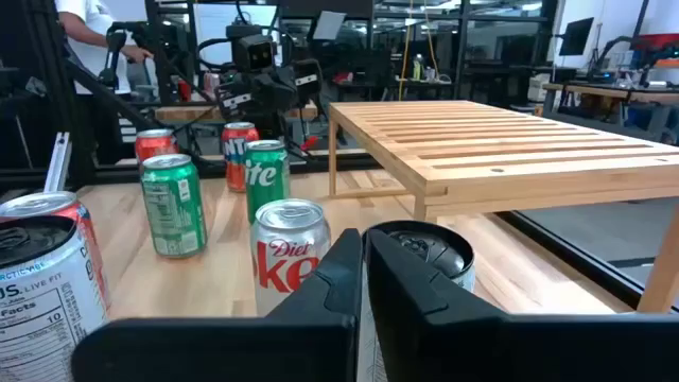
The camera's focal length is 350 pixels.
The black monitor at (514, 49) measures 391 millimeters across.
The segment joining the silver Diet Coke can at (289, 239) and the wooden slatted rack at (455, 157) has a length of 153 millimeters.
